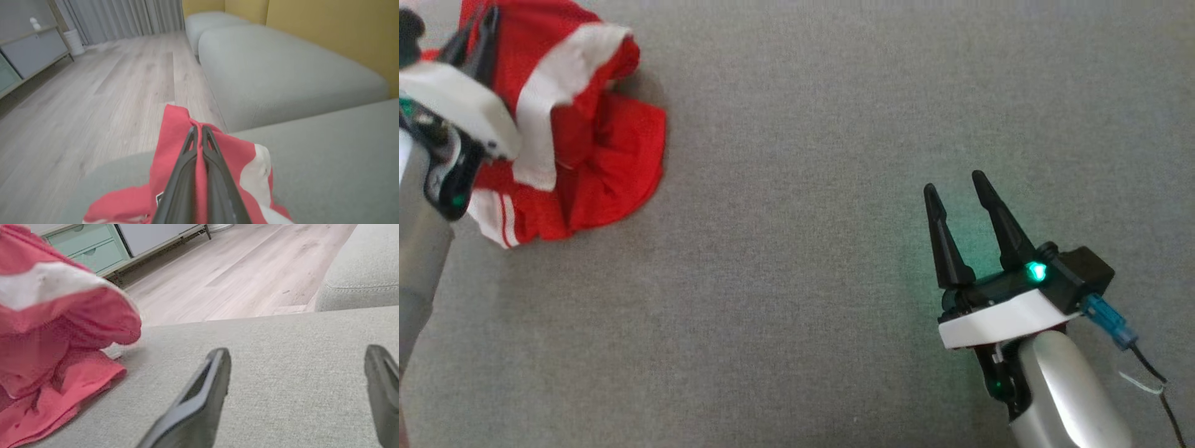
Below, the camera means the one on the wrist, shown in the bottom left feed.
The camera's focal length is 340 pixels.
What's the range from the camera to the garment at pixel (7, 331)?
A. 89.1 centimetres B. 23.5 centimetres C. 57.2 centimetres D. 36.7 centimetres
D
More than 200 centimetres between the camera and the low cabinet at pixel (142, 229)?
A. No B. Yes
B
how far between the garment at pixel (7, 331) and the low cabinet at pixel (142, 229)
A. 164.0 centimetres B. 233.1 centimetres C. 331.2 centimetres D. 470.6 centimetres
B
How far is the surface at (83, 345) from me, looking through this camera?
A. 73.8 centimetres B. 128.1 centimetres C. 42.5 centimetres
C
